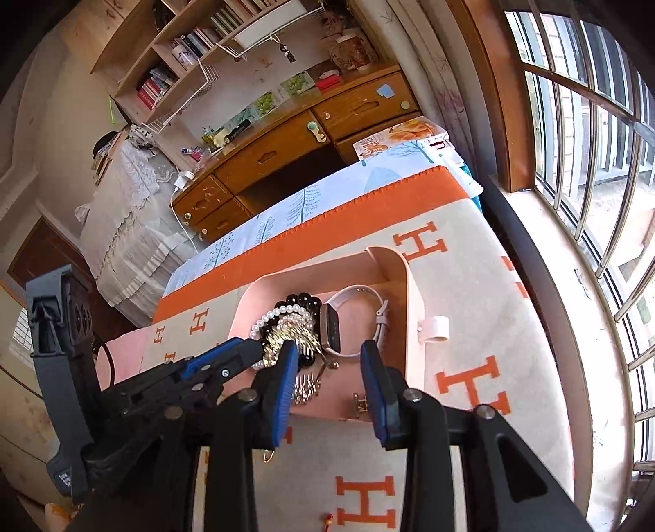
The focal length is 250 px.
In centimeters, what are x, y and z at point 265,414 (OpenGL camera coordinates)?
(-2.0, -4.3, -7.1)

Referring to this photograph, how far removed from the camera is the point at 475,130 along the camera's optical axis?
633 mm

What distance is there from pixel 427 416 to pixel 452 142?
97.2 centimetres

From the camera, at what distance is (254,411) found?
0.235 ft

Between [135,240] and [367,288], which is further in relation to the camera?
[135,240]

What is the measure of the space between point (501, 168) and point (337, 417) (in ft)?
2.64

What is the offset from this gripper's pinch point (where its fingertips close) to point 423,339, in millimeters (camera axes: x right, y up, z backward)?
(62, -2, -28)

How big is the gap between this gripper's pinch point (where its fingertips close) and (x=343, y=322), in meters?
0.10

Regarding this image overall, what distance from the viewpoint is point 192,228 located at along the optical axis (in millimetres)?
1153

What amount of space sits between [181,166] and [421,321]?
1488 millimetres

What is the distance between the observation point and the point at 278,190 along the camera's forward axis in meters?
1.18

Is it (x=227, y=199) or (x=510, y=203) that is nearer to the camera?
(x=510, y=203)

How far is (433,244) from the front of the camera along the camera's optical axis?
0.742 feet

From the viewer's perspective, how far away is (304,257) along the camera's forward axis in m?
0.32

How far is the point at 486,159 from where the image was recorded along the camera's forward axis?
0.67m

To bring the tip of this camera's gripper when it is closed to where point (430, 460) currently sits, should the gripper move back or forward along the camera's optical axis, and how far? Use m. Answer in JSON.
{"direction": "back", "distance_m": 0.081}

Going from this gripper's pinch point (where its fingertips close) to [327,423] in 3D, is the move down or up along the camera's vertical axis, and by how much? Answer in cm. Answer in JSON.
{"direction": "down", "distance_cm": 8.0}

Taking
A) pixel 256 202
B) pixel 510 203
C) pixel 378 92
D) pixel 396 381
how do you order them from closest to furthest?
pixel 396 381 → pixel 510 203 → pixel 378 92 → pixel 256 202

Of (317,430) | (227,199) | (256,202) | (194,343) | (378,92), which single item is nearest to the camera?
(317,430)

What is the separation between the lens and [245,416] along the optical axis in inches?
2.66

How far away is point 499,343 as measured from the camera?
148 mm

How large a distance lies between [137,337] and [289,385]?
3.896 feet

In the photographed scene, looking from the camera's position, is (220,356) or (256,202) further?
(256,202)

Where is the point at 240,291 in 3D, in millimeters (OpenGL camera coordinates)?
(-130, -14, -353)

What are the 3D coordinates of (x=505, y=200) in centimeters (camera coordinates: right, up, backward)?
(55.7, 25.5, -61.2)

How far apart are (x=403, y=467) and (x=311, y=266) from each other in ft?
0.60
